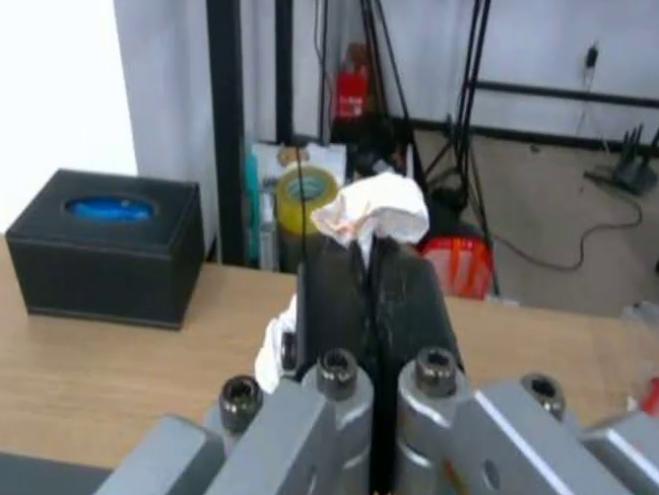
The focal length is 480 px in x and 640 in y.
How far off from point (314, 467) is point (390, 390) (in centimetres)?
2.9

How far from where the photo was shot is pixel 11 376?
53.7 cm

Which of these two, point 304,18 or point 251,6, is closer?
point 251,6

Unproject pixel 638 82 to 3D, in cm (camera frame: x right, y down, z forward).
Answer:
(173.0, -69.4, 273.3)

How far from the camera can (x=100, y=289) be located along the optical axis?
22.70 inches

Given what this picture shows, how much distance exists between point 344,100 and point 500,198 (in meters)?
0.907

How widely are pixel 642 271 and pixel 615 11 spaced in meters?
1.093

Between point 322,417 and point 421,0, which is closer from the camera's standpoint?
point 322,417

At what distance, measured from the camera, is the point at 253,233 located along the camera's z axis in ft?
3.171

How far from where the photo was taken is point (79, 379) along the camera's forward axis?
54.2 cm

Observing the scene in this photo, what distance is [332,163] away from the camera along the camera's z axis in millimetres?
1165

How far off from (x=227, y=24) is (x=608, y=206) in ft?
8.123

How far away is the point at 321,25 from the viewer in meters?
1.669

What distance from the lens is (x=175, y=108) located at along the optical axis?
0.747 meters

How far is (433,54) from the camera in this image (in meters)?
2.776

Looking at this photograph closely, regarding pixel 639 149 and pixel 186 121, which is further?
pixel 639 149

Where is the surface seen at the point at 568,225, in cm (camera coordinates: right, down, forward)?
(118.7, -8.3, 242.3)

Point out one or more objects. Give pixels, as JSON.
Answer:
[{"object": "small white tissue wad", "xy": [376, 205]}]
